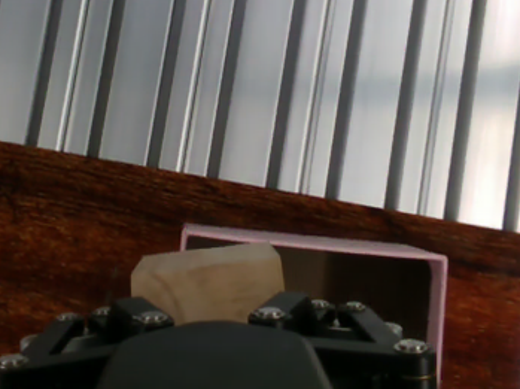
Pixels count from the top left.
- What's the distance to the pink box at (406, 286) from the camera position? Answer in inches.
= 17.1
